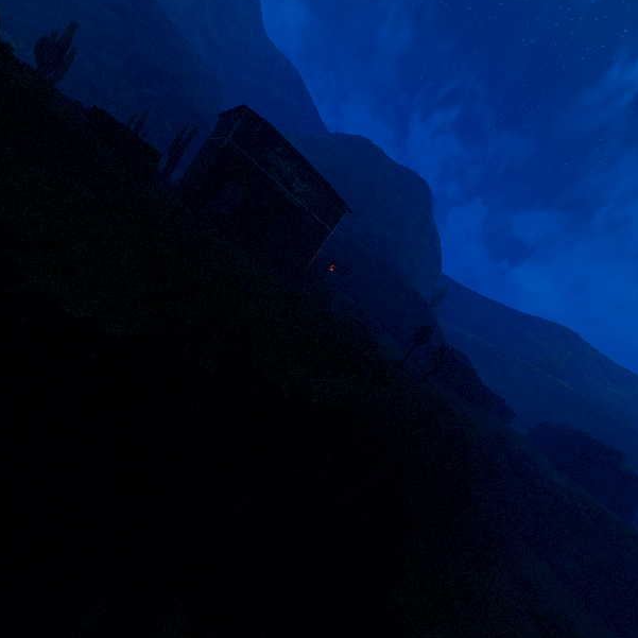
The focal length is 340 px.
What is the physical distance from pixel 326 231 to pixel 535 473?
26804mm

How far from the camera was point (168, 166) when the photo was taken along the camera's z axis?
26.2 metres

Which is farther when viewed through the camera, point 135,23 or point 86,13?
point 135,23

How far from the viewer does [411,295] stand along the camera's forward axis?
43.7m

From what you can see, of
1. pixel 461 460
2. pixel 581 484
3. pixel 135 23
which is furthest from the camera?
pixel 135 23

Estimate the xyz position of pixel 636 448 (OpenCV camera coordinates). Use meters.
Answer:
(46.51, 19.01, 49.35)

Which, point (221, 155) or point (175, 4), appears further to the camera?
point (175, 4)

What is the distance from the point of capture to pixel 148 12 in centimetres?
4918

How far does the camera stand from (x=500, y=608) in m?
14.2

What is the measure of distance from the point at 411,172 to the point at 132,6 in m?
51.9

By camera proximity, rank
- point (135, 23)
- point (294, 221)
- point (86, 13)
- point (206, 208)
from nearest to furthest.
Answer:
point (206, 208)
point (294, 221)
point (86, 13)
point (135, 23)

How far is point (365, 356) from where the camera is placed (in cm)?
1784

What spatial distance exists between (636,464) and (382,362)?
173ft

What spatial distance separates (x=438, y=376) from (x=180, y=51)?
60.5 metres

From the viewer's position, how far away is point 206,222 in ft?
65.0

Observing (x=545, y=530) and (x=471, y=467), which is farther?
(x=545, y=530)

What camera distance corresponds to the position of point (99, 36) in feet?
136

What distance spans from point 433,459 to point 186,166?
147 feet

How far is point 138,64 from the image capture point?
43.1 metres

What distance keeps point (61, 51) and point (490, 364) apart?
238ft

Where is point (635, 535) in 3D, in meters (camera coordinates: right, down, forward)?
(24.33, 16.66, 25.75)

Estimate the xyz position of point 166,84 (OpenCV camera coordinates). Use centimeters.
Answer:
(-1964, -3016, 4440)

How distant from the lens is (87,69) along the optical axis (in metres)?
39.5
